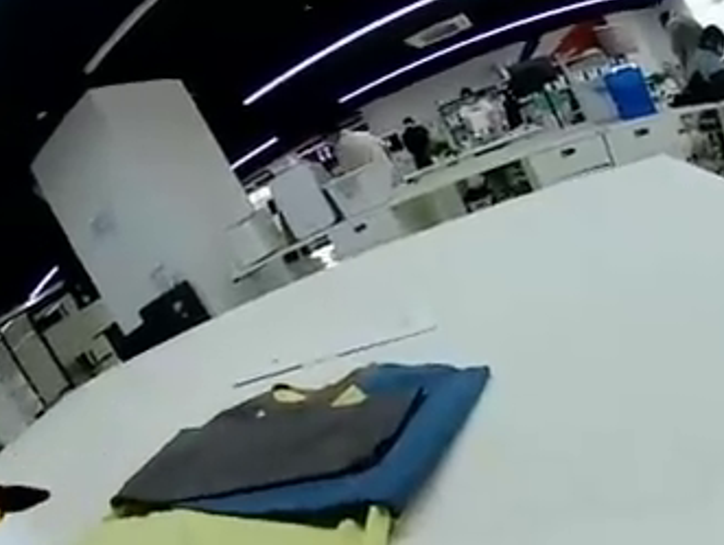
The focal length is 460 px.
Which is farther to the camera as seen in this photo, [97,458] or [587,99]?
[587,99]

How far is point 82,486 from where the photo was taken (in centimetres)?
48.1

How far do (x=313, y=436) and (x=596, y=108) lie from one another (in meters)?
2.737

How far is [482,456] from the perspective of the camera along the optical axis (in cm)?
24.0

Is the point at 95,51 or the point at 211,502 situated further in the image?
the point at 95,51

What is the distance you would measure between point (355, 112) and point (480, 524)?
6549mm

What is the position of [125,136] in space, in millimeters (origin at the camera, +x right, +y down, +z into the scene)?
(-1560, -1030, 2820)

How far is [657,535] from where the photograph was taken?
0.136 m

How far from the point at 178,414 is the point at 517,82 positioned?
5.814m

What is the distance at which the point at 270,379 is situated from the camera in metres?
0.550

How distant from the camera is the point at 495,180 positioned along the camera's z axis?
4682mm

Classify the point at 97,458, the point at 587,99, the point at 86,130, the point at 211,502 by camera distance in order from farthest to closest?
the point at 86,130, the point at 587,99, the point at 97,458, the point at 211,502

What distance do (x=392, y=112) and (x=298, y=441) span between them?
20.739 ft

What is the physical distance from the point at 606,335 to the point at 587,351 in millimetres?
23

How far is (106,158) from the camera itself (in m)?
2.798

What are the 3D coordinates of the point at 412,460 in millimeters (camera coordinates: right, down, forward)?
(31, 105, 246)

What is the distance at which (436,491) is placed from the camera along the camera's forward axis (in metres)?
0.226

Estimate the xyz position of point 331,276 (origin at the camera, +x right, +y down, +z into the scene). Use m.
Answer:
(-0.069, 0.010, 1.052)

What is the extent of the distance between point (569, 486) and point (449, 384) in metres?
0.144

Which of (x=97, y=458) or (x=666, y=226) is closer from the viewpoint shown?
(x=666, y=226)

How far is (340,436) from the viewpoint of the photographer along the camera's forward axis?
0.318 metres

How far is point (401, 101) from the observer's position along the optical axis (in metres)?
6.090

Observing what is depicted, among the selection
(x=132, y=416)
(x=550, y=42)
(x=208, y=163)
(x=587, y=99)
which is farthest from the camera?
(x=550, y=42)
